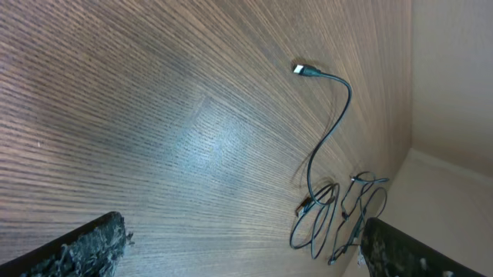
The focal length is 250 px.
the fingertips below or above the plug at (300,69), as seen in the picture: below
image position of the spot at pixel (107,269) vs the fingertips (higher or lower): lower
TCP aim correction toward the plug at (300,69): right 4.7 cm, up 3.1 cm
